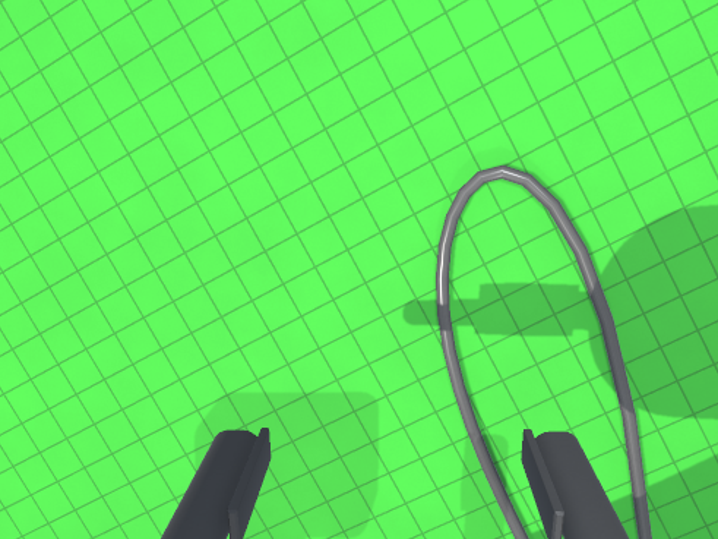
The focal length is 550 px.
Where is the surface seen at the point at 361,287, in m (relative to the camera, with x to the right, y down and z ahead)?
(0.001, 0.007, 0.229)

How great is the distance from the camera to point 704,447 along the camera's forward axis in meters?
0.22

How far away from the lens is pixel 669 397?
0.22 meters

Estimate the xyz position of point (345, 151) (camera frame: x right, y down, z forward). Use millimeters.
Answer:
(-5, -47, 222)

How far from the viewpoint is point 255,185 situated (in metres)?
0.23

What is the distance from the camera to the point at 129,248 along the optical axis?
24.2 cm

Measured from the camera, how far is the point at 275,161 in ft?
0.74

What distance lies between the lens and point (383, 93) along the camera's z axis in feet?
0.71

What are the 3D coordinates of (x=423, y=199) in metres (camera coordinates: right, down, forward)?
(0.026, -0.028, 0.220)

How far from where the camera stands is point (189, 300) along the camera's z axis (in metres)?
0.24

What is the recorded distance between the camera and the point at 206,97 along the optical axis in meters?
0.23

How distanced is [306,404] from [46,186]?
14.4cm

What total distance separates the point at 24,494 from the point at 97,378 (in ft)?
0.23

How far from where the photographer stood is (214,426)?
0.819ft
